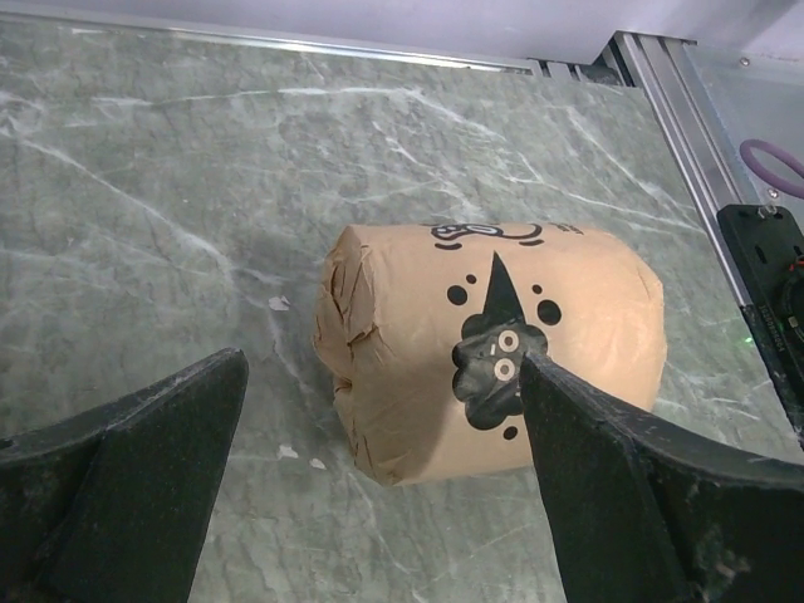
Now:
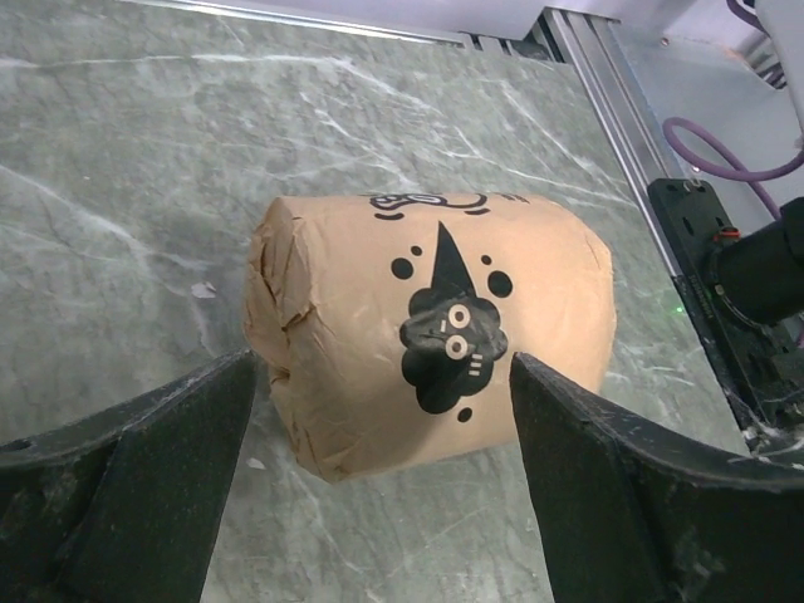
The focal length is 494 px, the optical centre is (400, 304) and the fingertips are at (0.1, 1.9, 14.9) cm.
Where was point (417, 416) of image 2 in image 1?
[465, 431]
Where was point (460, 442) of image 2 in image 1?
[505, 458]
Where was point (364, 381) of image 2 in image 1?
[419, 395]
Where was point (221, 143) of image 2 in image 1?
[300, 170]
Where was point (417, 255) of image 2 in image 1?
[472, 283]
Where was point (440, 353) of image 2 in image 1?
[489, 374]
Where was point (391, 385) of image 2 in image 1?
[442, 400]
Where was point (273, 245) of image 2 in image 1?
[343, 269]
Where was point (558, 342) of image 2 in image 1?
[604, 369]
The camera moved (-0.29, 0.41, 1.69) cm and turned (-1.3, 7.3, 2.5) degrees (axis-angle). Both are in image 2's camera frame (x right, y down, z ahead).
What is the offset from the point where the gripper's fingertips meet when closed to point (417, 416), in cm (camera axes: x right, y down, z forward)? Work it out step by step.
Same point in image 1: (465, 431)
Lens distortion: small
Without the rotation = (465, 431) rotated by (1.3, -7.3, -2.5) degrees = (407, 416)
Disparity in x = 407 - 417 = -10 px
Pixels from centre = 407 - 400 = 7 px
Depth = (focal length * move right - pixels from centre * move ahead) / disparity = (494 * (-0.29) - 7 * 1.69) / (-10) = (-143.26 - 11.83) / (-10) = -155.09 / (-10) = 15.5 cm
Right of the camera = (x - centre x) * depth / focal length = (417 - 400) * 15.5 / 494 = 0.5 cm
Down from the camera = (y - centre y) * depth / focal length = (416 - 304) * 15.5 / 494 = 3.5 cm
Offset = (right, down, depth) - fingertips = (0.5, 3.5, 15.5) - (0.1, 1.9, 14.9) = (0.4, 1.6, 0.6) cm
Would the fingertips close on that exact spot? maybe
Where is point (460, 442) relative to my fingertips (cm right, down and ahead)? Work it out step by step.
Same point in image 1: (505, 458)
Lens distortion: small, but the shift is too small to rely on once the turn is undone
Depth ~ 17.4 cm
Right of the camera = (x - centre x) * depth / focal length = (460 - 400) * 17.4 / 494 = 2.1 cm
Down from the camera = (y - centre y) * depth / focal length = (442 - 304) * 17.4 / 494 = 4.9 cm
Offset = (right, down, depth) - fingertips = (2.1, 4.9, 17.4) - (0.1, 1.9, 14.9) = (2.0, 3.0, 2.5) cm
Would the fingertips close on that exact spot? no
